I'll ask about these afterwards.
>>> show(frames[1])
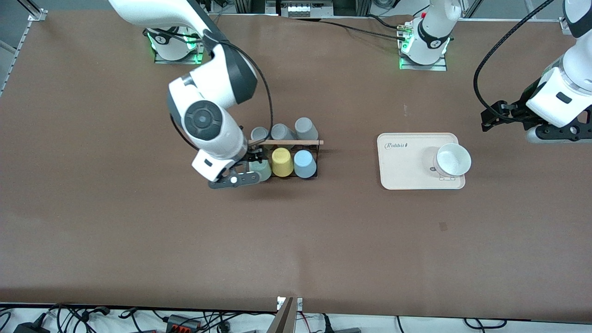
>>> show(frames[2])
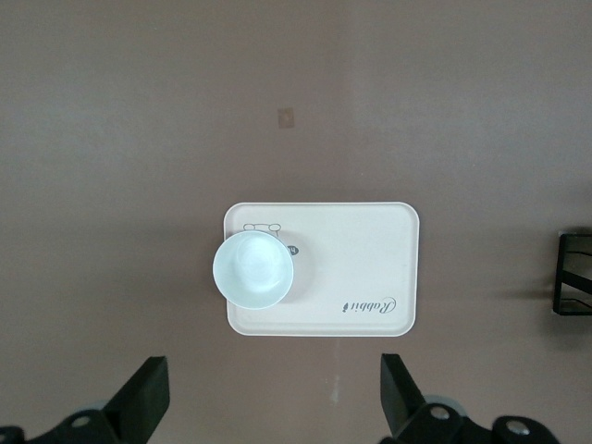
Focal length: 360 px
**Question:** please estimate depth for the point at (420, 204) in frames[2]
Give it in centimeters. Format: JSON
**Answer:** {"answer_cm": 55.9}

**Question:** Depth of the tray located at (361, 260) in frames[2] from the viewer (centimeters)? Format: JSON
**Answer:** {"answer_cm": 57.4}

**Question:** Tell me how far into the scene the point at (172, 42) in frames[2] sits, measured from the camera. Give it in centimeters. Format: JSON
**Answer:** {"answer_cm": 53.8}

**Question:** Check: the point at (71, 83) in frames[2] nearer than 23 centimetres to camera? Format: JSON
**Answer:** {"answer": false}

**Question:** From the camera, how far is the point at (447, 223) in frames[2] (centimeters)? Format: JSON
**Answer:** {"answer_cm": 56.2}

